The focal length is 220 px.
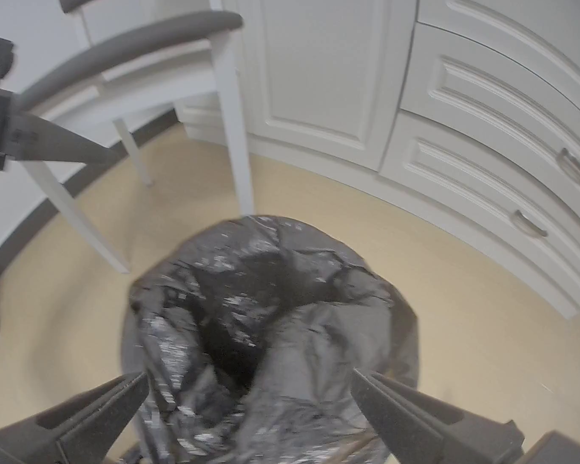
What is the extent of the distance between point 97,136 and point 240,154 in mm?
850

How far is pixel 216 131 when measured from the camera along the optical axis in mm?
791

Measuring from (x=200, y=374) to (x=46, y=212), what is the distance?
3.276ft

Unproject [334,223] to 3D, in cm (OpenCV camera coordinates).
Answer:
(11.5, -2.3, 57.4)

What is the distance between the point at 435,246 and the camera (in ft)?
1.78

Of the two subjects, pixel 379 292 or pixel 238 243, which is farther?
pixel 238 243

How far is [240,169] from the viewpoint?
1.104ft

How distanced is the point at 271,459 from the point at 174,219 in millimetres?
597

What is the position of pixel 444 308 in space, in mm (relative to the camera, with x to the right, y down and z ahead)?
(348, 152, 432)

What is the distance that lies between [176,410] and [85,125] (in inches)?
13.67

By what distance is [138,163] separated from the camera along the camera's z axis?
613 millimetres

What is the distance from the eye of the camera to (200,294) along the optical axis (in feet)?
0.71

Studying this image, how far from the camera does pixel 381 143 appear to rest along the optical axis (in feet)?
1.72

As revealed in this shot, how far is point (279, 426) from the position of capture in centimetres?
11.6

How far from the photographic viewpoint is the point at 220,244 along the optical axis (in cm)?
22.2

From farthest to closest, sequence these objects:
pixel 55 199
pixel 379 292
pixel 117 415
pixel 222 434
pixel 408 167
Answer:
pixel 408 167, pixel 55 199, pixel 379 292, pixel 222 434, pixel 117 415

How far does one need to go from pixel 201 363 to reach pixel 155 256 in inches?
16.94

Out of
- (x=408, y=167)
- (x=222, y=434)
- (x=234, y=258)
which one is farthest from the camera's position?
(x=408, y=167)

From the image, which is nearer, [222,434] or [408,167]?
[222,434]

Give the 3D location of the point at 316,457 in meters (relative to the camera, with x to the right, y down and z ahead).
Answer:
(0.028, 0.153, 0.108)

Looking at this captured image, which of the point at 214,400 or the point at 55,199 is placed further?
the point at 55,199

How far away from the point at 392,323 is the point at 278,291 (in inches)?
4.97

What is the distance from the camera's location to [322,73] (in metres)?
0.47
